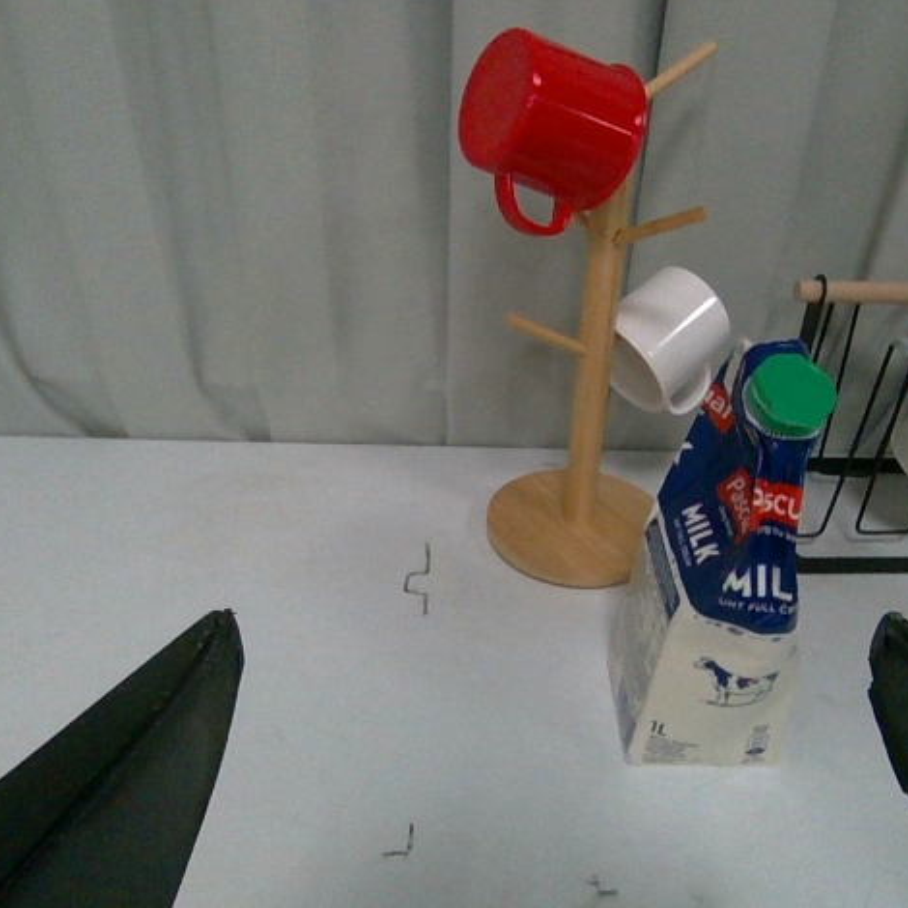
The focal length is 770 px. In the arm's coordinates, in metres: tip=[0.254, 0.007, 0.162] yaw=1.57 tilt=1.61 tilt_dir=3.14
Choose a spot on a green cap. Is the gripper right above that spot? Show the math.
Green cap: at (791, 395)
Where the gripper would land: below the picture
Gap right in the picture ≈ 0.112 m
Gap up in the picture ≈ 0.181 m
Picture right, in the arm's axes = (cos(yaw), sin(yaw)) = (cos(1.57), sin(1.57)) = (0.001, 1.000)
Picture up, in the arm's axes = (-sin(yaw), cos(yaw)) = (-1.000, 0.001)
Move = gap right · picture right + gap up · picture up = 0.112 · (0.001, 1.000) + 0.181 · (-1.000, 0.001) = (-0.181, 0.112) m
New position = tip + move = (0.254, 0.007) + (-0.181, 0.112) = (0.073, 0.119) m
Length of the move = √((-0.181)² + 0.112²) = 0.213 m
Lined up (within 0.02 m)? 0.213 ≥ 0.02, so no
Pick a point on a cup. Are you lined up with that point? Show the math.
Cup: at (551, 116)
Where the gripper would land: below the picture
Gap right in the picture ≈ 0.028 m
Gap up in the picture ≈ 0.301 m
Picture right, in the arm's axes = (cos(yaw), sin(yaw)) = (cos(1.57), sin(1.57)) = (0.001, 1.000)
Picture up, in the arm's axes = (-sin(yaw), cos(yaw)) = (-1.000, 0.001)
Move = gap right · picture right + gap up · picture up = 0.028 · (0.001, 1.000) + 0.301 · (-1.000, 0.001) = (-0.301, 0.028) m
New position = tip + move = (0.254, 0.007) + (-0.301, 0.028) = (-0.047, 0.035) m
Length of the move = √((-0.301)² + 0.028²) = 0.302 m
Lined up (within 0.02 m)? 0.302 ≥ 0.02, so no
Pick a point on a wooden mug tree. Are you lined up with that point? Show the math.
Wooden mug tree: at (568, 526)
Where the gripper would land: below the picture
Gap right in the picture ≈ 0.068 m
Gap up in the picture ≈ 0.362 m
Picture right, in the arm's axes = (cos(yaw), sin(yaw)) = (cos(1.57), sin(1.57)) = (0.001, 1.000)
Picture up, in the arm's axes = (-sin(yaw), cos(yaw)) = (-1.000, 0.001)
Move = gap right · picture right + gap up · picture up = 0.068 · (0.001, 1.000) + 0.362 · (-1.000, 0.001) = (-0.362, 0.068) m
New position = tip + move = (0.254, 0.007) + (-0.362, 0.068) = (-0.108, 0.075) m
Length of the move = √((-0.362)² + 0.068²) = 0.368 m
Lined up (within 0.02 m)? 0.368 ≥ 0.02, so no
